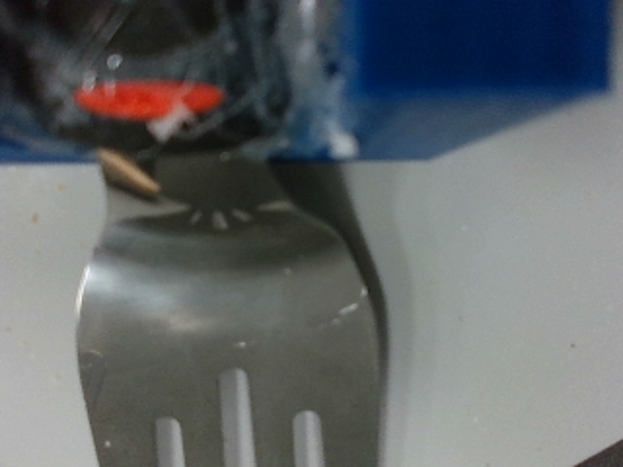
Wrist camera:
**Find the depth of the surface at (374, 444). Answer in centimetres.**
Maybe 8.8 cm.

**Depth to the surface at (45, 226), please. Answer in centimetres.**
8.0 cm, roughly.

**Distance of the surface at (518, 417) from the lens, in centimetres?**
9.4 cm or so.

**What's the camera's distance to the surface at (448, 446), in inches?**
Maybe 3.8 in.

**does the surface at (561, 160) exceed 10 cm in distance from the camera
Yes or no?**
No

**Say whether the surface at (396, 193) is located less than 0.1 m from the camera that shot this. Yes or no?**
Yes

